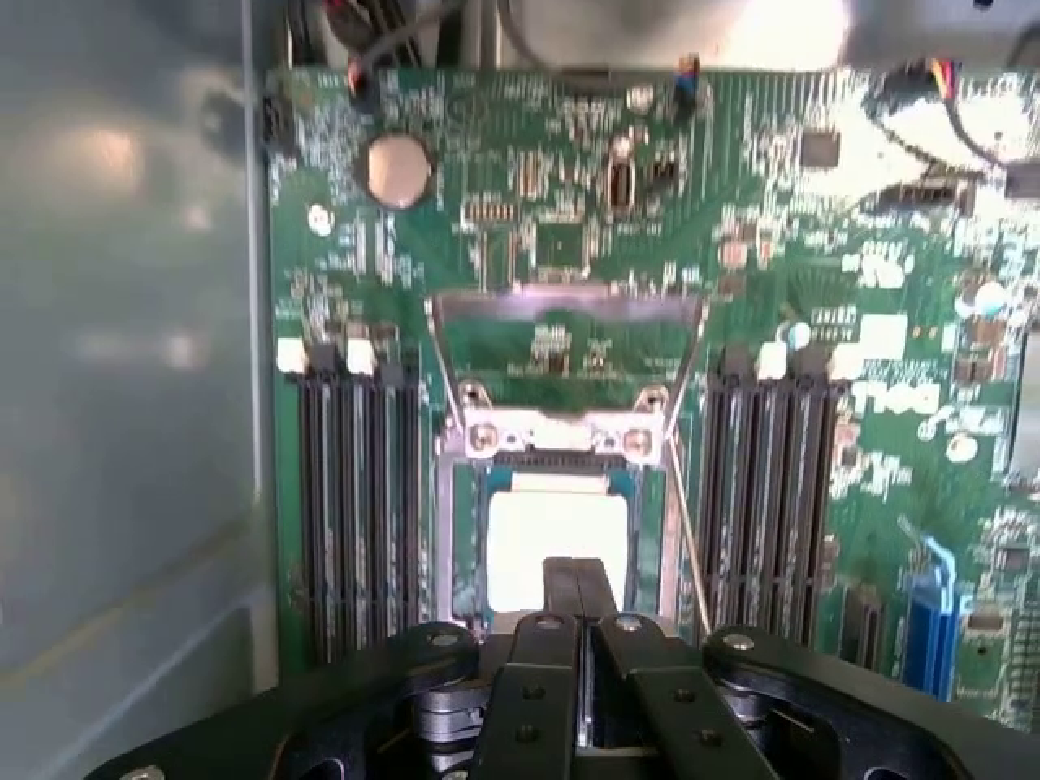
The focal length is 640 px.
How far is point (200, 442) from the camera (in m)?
0.17
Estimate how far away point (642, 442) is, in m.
0.19
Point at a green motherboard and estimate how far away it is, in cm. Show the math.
Position in the image: (546, 288)
Endpoints: (275, 399), (1018, 399)
Span in pixels = 1018 - 275 = 743 px
Physical span ≈ 22.3 cm
Depth = focal length * physical span / span in pixels = 640 * 22.3 / 743 = 19.2 cm
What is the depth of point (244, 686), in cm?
20.0
